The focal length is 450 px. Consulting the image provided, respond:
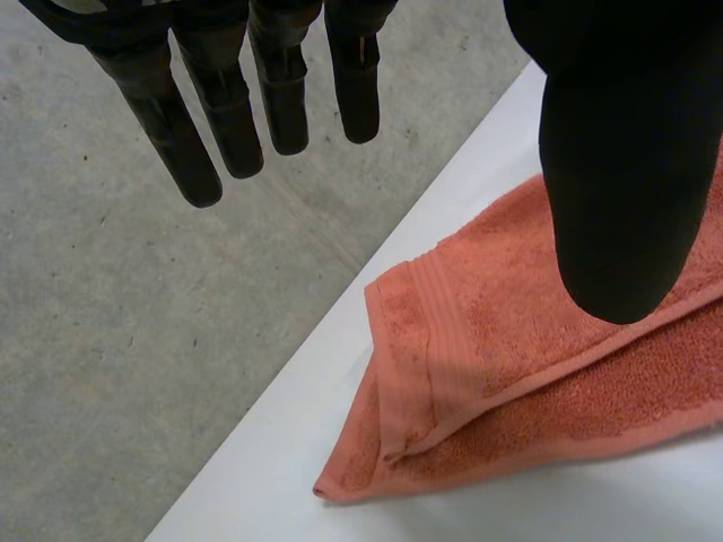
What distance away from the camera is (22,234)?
43.5 cm

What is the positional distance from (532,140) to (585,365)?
344 millimetres

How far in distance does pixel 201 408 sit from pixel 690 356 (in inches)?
18.35

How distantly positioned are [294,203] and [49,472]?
15.21 inches

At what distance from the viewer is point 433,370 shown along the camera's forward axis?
26.8 centimetres

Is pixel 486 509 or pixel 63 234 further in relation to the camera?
pixel 63 234

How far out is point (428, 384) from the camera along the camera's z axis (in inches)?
10.48

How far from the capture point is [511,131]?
562mm

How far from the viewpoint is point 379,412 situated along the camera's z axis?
291 mm

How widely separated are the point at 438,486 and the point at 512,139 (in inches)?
17.24

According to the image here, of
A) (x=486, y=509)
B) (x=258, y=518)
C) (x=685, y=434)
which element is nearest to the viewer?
(x=685, y=434)

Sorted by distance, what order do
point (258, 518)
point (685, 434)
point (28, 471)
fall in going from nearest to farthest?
point (685, 434) → point (258, 518) → point (28, 471)

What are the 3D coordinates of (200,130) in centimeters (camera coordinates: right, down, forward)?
(-19.2, -17.1, 52.2)

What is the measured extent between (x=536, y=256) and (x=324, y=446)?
0.665ft

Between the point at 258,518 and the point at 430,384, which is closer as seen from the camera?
the point at 430,384

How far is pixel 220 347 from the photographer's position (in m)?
0.515

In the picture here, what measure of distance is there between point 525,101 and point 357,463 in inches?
21.87

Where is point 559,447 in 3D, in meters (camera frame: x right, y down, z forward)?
(0.084, 0.074, 0.189)

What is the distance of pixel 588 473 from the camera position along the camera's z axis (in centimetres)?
17.3

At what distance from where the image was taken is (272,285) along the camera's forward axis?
550 millimetres

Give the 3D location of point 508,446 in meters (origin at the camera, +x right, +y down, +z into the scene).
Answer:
(0.068, 0.081, 0.207)

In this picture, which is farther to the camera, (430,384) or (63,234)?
(63,234)

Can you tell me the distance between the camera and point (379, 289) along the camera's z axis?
360 millimetres
